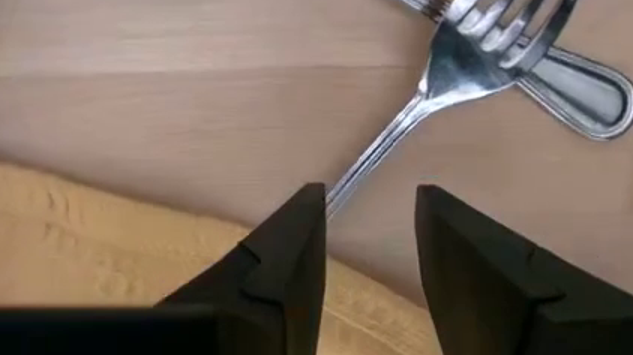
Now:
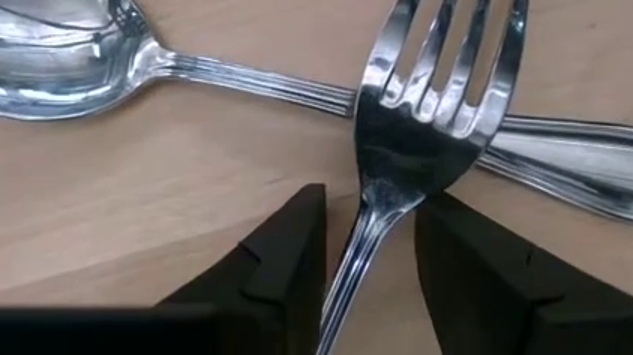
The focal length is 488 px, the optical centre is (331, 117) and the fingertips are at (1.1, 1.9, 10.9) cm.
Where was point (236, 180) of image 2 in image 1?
[317, 32]
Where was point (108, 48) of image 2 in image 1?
out of view
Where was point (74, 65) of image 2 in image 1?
out of view
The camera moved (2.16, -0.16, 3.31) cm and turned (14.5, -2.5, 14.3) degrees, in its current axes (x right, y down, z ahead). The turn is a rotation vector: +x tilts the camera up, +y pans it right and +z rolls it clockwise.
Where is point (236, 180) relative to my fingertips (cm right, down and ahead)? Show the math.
In image 1: (317, 32)
Lens distortion: small
Corrected for the turn = (317, 32) rotated by (-14.5, 2.5, -14.3) degrees = (333, 159)
Shift in x = 333 - 236 = 97 px
Pixels from centre = 333 - 331 = 2 px
Depth = (focal length × move right - pixels from centre × move ahead) / shift = (488 × 2.16 - 2 × 3.31) / 97 = (1054.08 - 6.62) / 97 = 1047.46 / 97 = 10.8 cm
Right of the camera = (x - centre x) × depth / focal length = (236 - 331) × 10.8 / 488 = -2.1 cm
Down from the camera = (y - centre y) × depth / focal length = (180 - 117) × 10.8 / 488 = 1.4 cm
From the fingertips = (right, down, depth) - fingertips = (-2.1, 1.4, 10.8) - (1.1, 1.9, 10.9) = (-3.2, -0.5, -0.1) cm
Between the fingers? maybe
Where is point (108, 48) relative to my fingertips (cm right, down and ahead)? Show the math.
In image 1: out of view, so can't triangulate
Depth ≈ 11.1 cm
Right of the camera = (x - centre x) × depth / focal length = (108 - 331) × 11.1 / 488 = -5.1 cm
Down from the camera = (y - centre y) × depth / focal length = (48 - 117) × 11.1 / 488 = -1.6 cm
From the fingertips = (right, down, depth) - fingertips = (-5.1, -1.6, 11.1) - (1.1, 1.9, 10.9) = (-6.2, -3.5, 0.2) cm
Between the fingers? no
